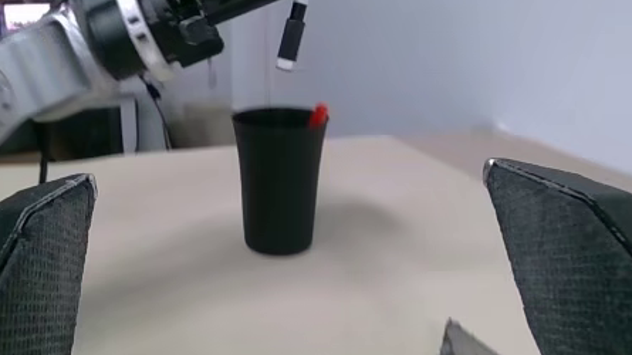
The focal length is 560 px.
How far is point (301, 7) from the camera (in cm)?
33.9
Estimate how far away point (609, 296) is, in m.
0.068
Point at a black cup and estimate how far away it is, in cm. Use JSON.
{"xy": [280, 203], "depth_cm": 45.7}
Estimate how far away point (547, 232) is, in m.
0.082
